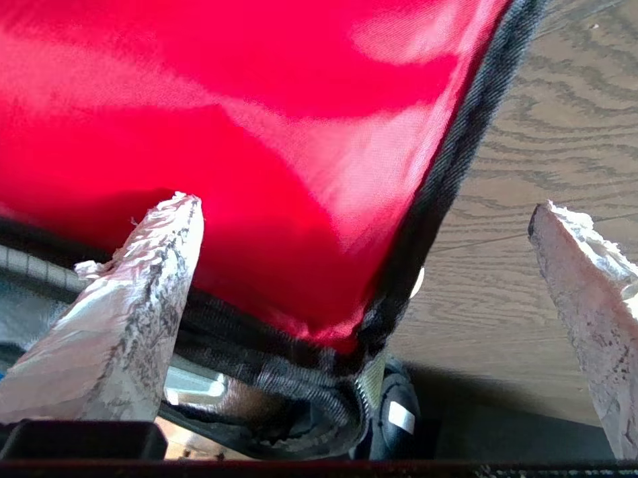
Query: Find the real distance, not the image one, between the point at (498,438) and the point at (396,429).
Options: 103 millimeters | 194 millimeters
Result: 103 millimeters
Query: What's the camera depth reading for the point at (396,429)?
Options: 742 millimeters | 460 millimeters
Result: 460 millimeters
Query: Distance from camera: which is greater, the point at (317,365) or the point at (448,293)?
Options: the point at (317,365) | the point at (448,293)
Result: the point at (448,293)
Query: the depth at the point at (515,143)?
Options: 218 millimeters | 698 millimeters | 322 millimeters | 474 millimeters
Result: 218 millimeters
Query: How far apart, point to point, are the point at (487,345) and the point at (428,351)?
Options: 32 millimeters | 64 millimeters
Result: 64 millimeters
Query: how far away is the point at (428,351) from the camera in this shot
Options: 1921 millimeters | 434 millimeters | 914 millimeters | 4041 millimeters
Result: 434 millimeters
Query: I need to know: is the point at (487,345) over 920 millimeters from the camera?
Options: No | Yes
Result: No
